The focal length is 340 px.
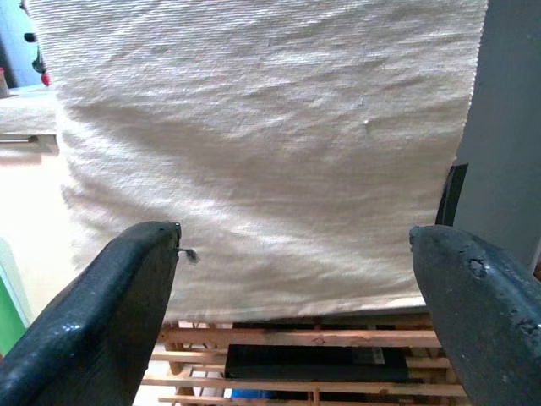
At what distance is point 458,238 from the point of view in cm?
8.0

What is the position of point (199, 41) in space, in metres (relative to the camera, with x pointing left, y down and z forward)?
(0.052, -0.112, 0.243)

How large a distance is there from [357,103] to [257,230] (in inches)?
5.42

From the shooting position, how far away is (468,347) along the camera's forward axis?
74 millimetres

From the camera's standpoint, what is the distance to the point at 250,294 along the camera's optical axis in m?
0.346

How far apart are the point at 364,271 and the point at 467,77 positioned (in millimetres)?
189

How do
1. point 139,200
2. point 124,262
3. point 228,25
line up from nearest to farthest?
1. point 124,262
2. point 228,25
3. point 139,200

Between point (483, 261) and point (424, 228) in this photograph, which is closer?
point (483, 261)

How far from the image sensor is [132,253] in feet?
0.233

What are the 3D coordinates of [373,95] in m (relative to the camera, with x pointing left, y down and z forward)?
(-0.076, -0.078, 0.257)

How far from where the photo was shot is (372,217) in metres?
0.308

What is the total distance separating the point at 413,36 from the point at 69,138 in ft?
0.915

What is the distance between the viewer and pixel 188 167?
0.286m

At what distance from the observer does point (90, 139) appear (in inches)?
11.05

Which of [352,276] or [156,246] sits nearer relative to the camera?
[156,246]

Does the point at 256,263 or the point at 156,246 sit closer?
the point at 156,246

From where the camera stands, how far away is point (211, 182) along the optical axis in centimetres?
29.1

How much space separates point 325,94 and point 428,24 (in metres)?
0.083

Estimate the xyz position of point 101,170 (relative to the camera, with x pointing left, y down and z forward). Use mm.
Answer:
(146, -24, 292)

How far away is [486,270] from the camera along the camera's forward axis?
0.068 meters

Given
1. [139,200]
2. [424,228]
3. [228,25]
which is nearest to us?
[424,228]

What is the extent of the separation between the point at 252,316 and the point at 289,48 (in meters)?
0.260

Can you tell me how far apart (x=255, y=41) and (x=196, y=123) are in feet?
0.246
